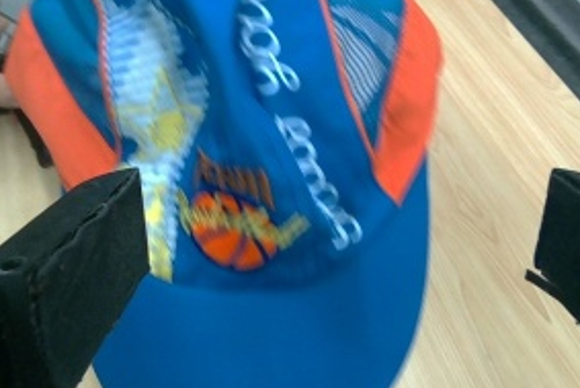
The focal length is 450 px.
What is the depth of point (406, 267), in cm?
18.4
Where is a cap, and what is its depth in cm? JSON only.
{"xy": [226, 56], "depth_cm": 12.8}
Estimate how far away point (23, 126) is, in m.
0.358
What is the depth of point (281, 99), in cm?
14.1
